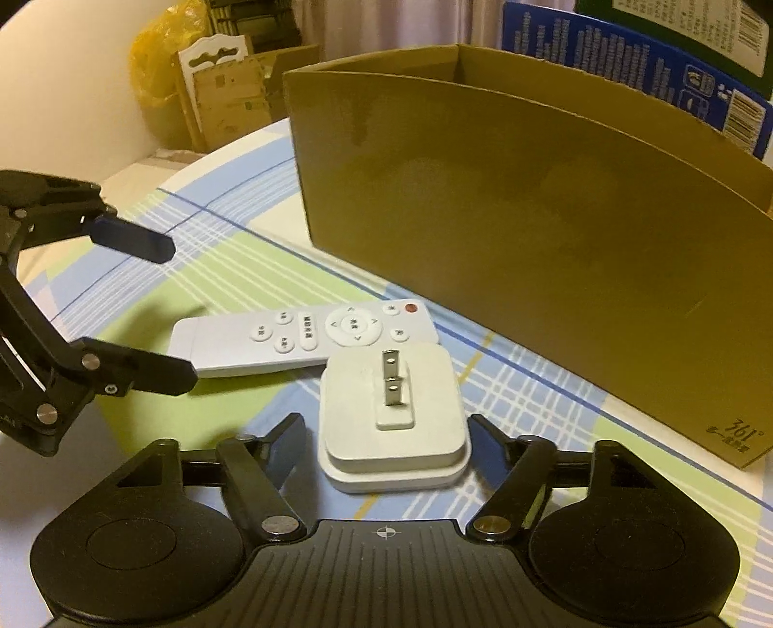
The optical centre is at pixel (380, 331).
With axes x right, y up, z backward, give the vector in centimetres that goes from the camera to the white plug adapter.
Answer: (0.3, -3.4, -13.6)
